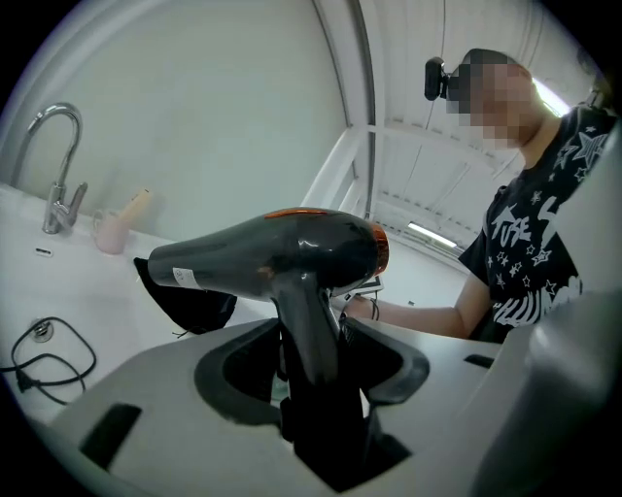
* **pixel (437, 291) depth value:** 3.02 metres
* **distance from camera to the dryer at pixel (233, 257):** 0.11 metres
* **range pixel (398, 229) to the dryer at pixel (233, 257):** 4.33 metres
* **real distance pixel (309, 161) to pixel (437, 291):** 4.23 metres
* **distance camera to pixel (309, 161):** 1.16 metres
* **depth reading for pixel (326, 172):** 1.37 metres
* **depth of pixel (351, 173):** 2.16 metres
